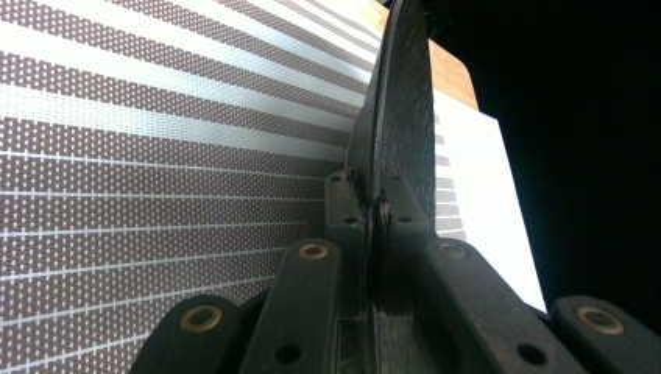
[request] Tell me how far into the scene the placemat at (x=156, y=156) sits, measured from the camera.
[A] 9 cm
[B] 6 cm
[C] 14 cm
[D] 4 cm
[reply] C
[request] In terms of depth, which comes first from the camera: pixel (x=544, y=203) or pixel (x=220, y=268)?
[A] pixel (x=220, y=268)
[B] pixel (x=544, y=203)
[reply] A
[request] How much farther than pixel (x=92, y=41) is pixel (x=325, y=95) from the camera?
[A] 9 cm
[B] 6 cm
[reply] A
